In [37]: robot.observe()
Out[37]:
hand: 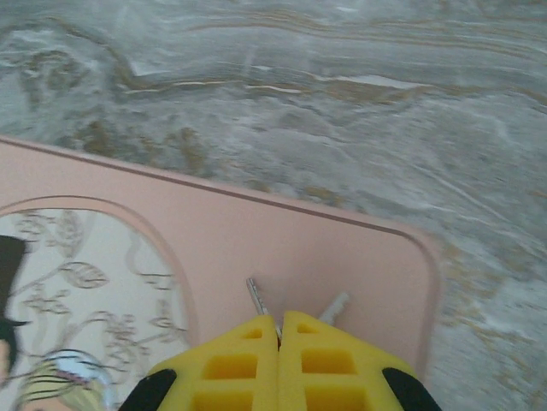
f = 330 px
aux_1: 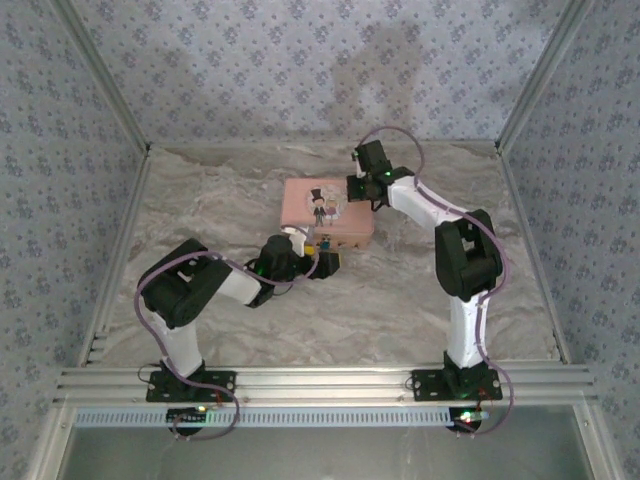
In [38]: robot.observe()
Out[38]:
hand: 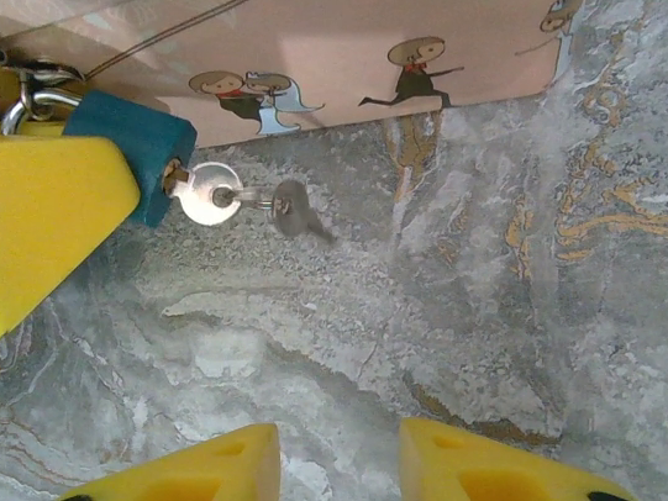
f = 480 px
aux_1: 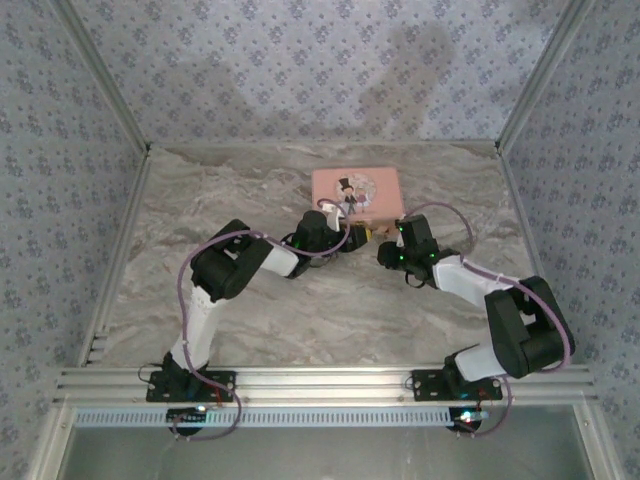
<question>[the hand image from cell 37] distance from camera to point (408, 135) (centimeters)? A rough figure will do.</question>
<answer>Roughly 20cm.</answer>
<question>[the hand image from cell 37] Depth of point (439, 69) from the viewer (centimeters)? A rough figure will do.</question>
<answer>The depth is 21cm.</answer>
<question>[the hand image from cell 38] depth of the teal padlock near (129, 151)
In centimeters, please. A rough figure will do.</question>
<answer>Maybe 10cm.</answer>
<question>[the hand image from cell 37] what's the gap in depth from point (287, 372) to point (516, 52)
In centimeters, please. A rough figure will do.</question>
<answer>Close to 14cm.</answer>
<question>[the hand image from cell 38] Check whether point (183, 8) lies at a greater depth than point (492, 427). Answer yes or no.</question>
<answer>no</answer>
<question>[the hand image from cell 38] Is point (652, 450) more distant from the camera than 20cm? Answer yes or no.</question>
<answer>no</answer>
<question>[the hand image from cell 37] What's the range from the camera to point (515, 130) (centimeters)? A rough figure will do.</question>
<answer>The depth is 20cm.</answer>
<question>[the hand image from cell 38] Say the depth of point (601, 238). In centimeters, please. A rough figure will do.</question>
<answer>It's about 12cm away.</answer>
